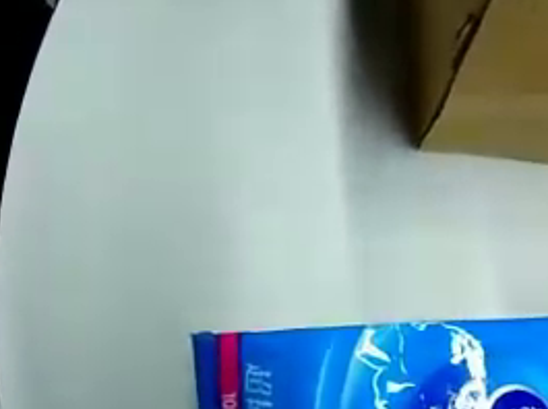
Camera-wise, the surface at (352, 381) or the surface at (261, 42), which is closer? the surface at (352, 381)
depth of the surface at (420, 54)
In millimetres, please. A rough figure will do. 159 millimetres
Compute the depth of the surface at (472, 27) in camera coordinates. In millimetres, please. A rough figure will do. 99 millimetres
